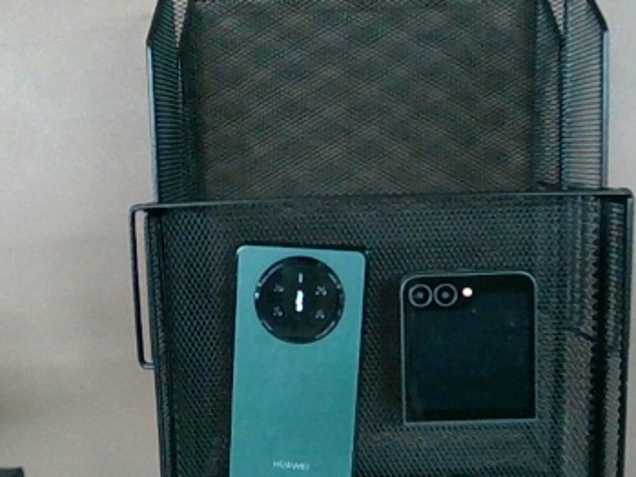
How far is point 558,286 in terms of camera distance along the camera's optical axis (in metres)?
0.416

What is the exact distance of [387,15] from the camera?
1.605 feet

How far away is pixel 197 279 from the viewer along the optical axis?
0.386m

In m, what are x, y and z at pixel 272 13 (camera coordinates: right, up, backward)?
(-0.032, 0.157, -0.488)

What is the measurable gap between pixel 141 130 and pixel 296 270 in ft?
0.635

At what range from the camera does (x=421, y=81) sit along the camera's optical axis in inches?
19.51

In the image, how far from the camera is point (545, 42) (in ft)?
1.591

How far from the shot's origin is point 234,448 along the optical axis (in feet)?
1.280

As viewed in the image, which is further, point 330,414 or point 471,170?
point 471,170

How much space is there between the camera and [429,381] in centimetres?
38.3

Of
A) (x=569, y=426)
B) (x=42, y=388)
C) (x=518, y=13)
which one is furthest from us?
(x=42, y=388)

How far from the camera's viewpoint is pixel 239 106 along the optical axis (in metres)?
0.496

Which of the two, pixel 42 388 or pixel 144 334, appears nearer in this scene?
pixel 144 334

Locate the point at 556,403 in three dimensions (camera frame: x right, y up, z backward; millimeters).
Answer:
(152, -105, -456)

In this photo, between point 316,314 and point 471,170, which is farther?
point 471,170

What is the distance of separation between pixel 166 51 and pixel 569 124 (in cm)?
24.5

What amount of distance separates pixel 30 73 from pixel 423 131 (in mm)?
283

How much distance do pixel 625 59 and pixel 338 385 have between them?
12.26 inches

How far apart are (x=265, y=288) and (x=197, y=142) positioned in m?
0.162

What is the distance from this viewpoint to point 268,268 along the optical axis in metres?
0.376

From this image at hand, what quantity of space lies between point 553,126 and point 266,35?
20.2cm

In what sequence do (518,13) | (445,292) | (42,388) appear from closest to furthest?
(445,292) < (518,13) < (42,388)

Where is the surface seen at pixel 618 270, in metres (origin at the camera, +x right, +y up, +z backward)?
(0.158, -0.017, -0.377)
